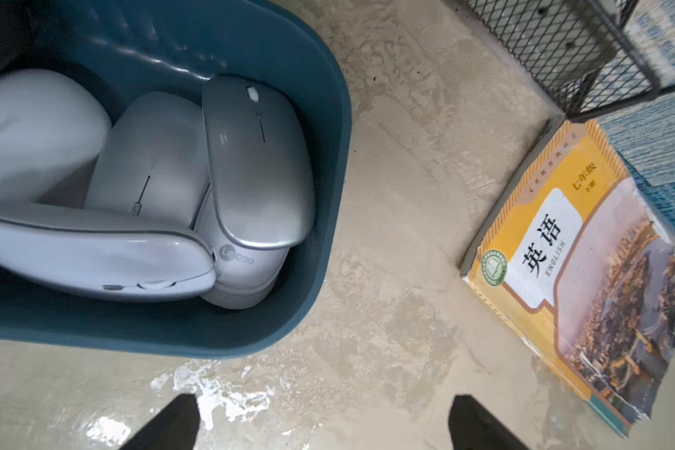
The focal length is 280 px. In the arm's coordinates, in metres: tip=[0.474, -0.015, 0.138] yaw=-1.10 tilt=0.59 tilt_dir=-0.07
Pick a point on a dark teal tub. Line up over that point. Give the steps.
Dark teal tub: pixel (130, 48)
Going straight down, the gripper lands at: (276, 327)
Gap right in the image ≈ -0.090 m
Gap up in the image ≈ 0.168 m
Image right, in the arm's axes = (cos(yaw), sin(yaw)) = (cos(-1.10), sin(-1.10)) = (0.454, -0.891)
Image up, in the arm's axes = (-sin(yaw), cos(yaw)) = (0.891, 0.454)
Move = gap right · image right + gap up · image up = -0.090 · (0.454, -0.891) + 0.168 · (0.891, 0.454) = (0.109, 0.156) m
Target = tip + move = (0.474, -0.015) + (0.109, 0.156) = (0.583, 0.141) m
Distance to move = √(0.109² + 0.156²) = 0.190 m
Lined up to begin with (within 0.02 m)? 0.190 ≥ 0.02, so no
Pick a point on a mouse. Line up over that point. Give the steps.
Mouse: pixel (29, 129)
Going straight down, the gripper lands at: (276, 327)
Gap right in the image ≈ -0.126 m
Gap up in the image ≈ 0.107 m
Image right, in the arm's axes = (cos(yaw), sin(yaw)) = (cos(-1.10), sin(-1.10)) = (0.454, -0.891)
Image up, in the arm's axes = (-sin(yaw), cos(yaw)) = (0.891, 0.454)
Move = gap right · image right + gap up · image up = -0.126 · (0.454, -0.891) + 0.107 · (0.891, 0.454) = (0.038, 0.161) m
Target = tip + move = (0.474, -0.015) + (0.038, 0.161) = (0.512, 0.146) m
Distance to move = √(0.038² + 0.161²) = 0.165 m
Lined up to begin with (within 0.02 m)? 0.165 ≥ 0.02, so no
